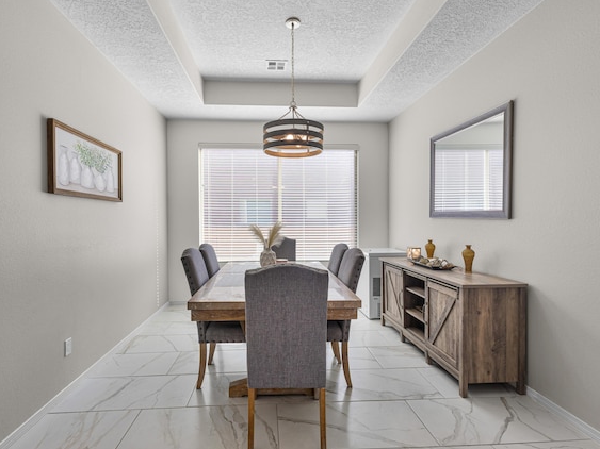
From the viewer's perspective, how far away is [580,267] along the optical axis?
2004 mm

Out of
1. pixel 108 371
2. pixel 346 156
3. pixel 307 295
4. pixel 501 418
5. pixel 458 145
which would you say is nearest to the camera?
pixel 307 295

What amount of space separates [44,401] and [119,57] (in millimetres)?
2684

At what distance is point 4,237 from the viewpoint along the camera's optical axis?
67.3 inches

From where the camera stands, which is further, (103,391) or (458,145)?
(458,145)

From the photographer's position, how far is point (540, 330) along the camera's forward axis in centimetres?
229

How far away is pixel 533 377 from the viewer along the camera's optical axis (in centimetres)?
236

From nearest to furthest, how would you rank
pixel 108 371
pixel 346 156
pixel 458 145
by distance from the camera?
pixel 108 371 < pixel 458 145 < pixel 346 156

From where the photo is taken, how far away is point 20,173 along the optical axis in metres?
1.82

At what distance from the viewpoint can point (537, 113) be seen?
230cm

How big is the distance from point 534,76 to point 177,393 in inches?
129

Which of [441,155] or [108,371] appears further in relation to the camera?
[441,155]

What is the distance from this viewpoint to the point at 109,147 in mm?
2840

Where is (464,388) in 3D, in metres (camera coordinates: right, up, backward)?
(1.12, -1.13, -2.35)

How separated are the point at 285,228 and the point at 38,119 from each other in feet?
11.1

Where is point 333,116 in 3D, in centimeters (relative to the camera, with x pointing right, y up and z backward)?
(45, 149, -462)

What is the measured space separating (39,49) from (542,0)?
3196 millimetres

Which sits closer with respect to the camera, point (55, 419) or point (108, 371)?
point (55, 419)

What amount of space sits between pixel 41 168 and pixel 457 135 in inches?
131

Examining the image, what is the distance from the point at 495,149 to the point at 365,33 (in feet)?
5.15

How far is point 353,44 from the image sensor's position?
3307 mm

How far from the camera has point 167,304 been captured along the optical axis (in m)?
4.63

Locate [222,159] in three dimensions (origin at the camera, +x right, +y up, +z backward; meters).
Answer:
(-1.15, 0.96, -4.83)
